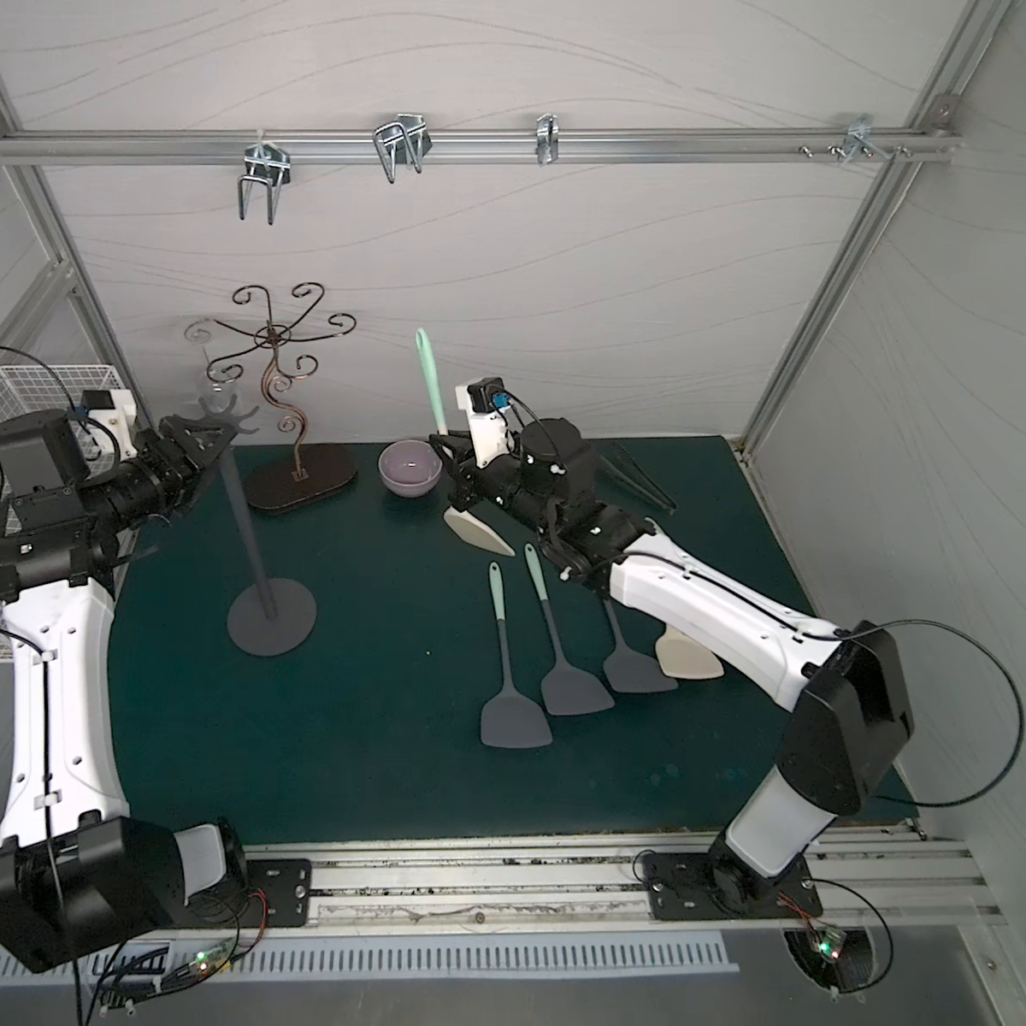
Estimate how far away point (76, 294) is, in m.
0.974
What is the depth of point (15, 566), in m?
0.475
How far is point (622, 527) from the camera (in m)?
0.604
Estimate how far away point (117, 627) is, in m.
0.985
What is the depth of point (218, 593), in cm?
102.1
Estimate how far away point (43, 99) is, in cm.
79.0
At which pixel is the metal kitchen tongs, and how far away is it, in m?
(670, 505), 1.143 m
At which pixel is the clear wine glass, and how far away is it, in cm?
(199, 331), 93.7 cm
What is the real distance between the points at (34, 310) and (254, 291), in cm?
31.1
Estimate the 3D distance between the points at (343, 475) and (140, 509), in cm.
58.5
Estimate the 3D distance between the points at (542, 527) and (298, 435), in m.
0.586
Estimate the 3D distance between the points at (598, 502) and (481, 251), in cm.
51.0
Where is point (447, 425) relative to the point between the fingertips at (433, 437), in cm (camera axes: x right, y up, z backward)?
1.7, 1.3, 1.7
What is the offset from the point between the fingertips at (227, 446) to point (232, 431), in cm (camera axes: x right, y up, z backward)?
1.6, 1.3, 3.3
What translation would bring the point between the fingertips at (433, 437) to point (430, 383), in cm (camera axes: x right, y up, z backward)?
-0.3, 5.8, 4.3
